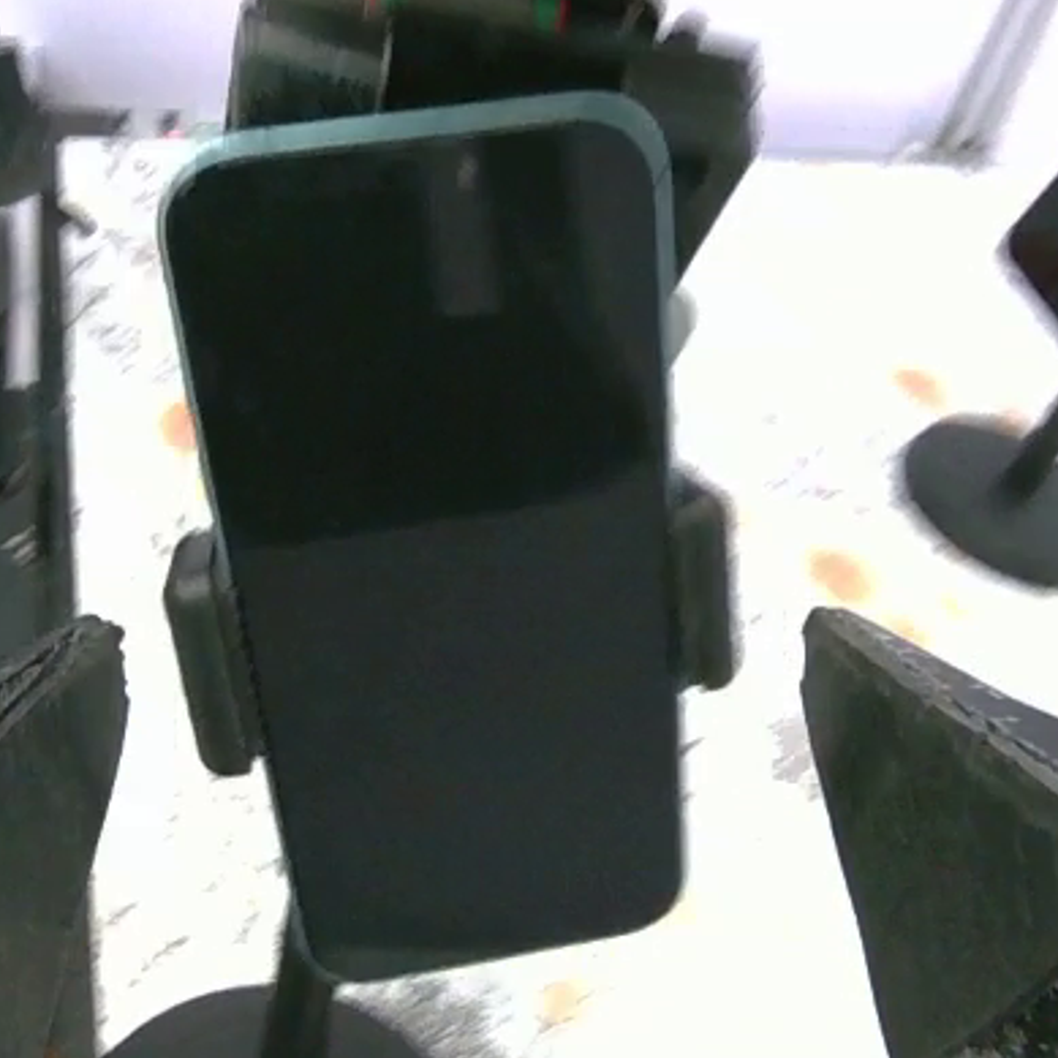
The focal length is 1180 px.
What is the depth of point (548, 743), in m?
0.194
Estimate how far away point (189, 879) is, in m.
0.383
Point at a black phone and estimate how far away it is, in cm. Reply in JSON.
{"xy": [420, 254], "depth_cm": 16.2}
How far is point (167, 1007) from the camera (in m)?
0.354
